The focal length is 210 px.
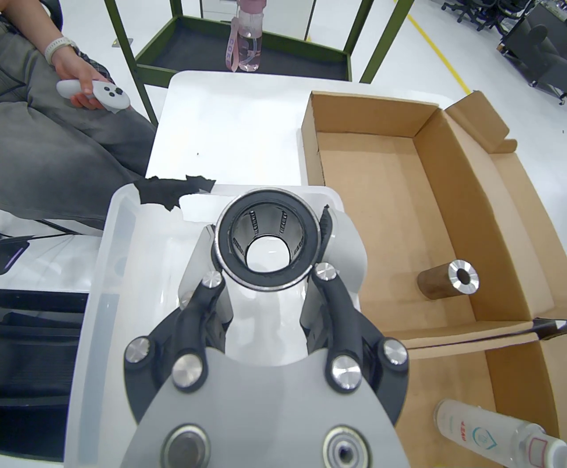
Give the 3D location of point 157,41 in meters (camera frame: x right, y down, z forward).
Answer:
(-0.375, -0.577, 0.633)

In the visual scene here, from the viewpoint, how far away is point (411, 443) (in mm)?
196

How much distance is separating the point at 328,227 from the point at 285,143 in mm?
272

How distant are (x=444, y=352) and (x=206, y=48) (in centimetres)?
99.1

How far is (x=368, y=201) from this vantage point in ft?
1.01

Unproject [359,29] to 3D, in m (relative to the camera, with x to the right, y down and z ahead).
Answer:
(0.276, -0.644, 0.660)

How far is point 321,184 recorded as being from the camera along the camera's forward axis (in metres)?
0.24

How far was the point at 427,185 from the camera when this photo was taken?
32.9 cm

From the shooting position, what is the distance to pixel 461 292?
21.3 centimetres

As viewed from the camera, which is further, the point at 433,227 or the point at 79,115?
the point at 79,115

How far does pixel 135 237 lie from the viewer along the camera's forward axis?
0.26 m

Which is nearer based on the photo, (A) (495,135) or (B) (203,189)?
(B) (203,189)

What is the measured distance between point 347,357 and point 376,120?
1.241 feet

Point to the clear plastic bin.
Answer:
(95, 284)

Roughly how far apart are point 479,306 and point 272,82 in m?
0.48

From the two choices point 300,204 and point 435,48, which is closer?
point 300,204

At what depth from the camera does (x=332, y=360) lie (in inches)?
2.29

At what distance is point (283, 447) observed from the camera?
0.04m
